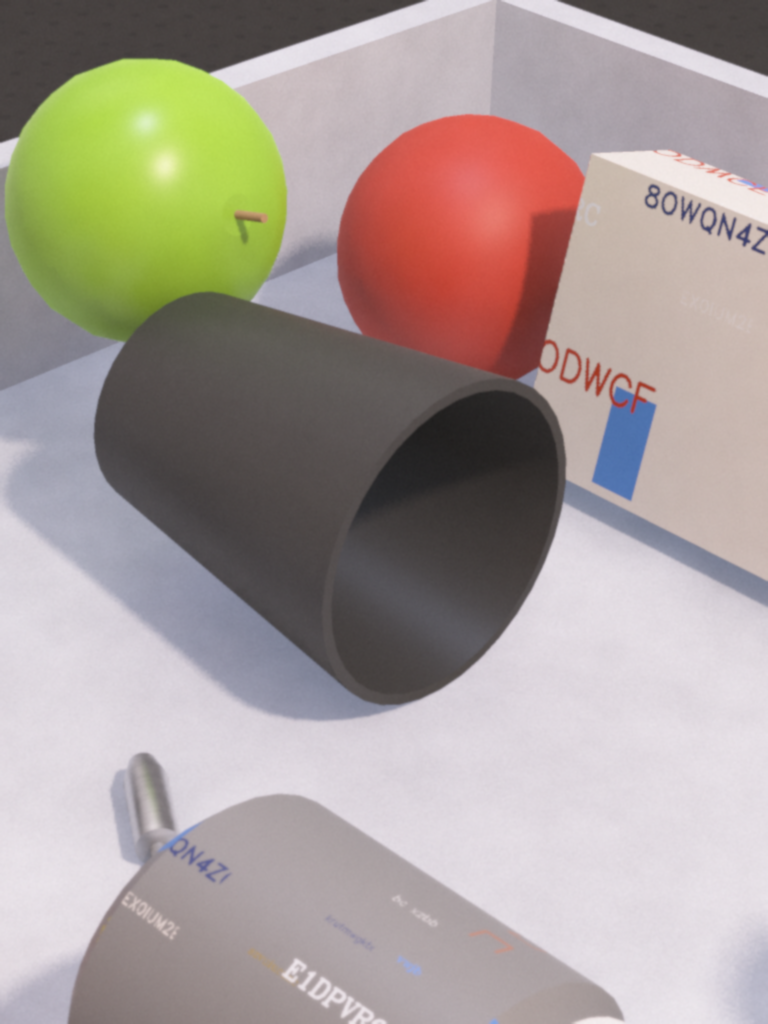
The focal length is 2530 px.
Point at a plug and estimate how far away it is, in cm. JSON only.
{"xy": [149, 805], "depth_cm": 58.3}
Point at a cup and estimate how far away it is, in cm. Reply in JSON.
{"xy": [296, 462], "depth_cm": 60.1}
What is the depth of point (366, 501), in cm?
67.9
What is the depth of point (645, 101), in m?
0.834
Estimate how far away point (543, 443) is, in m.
0.640
